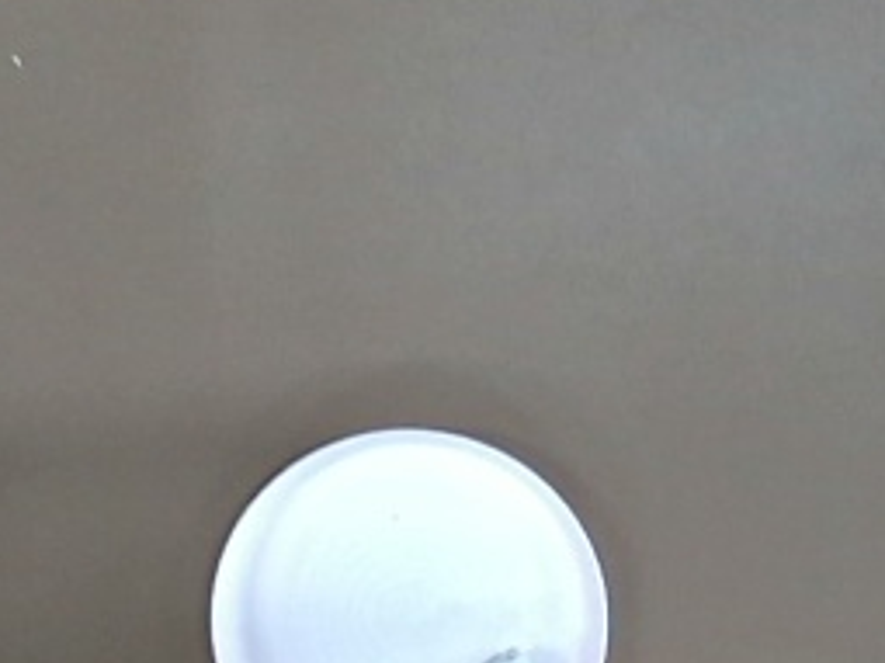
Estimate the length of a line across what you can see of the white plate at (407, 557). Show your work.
True span: about 18.3 cm
Opposite edges: (213, 621), (605, 621)
Span in pixels = 605 - 213 = 392 px
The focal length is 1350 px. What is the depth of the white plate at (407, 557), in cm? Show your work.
Distance from the camera = focal length * true span / span in pixels = 1350 * 18.3 / 392 = 63.0 cm
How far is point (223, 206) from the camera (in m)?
0.61
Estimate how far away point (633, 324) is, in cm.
61.5
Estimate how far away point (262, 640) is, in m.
0.64
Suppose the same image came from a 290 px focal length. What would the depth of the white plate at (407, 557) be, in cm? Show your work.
Distance from the camera = focal length * true span / span in pixels = 290 * 18.3 / 392 = 13.5 cm
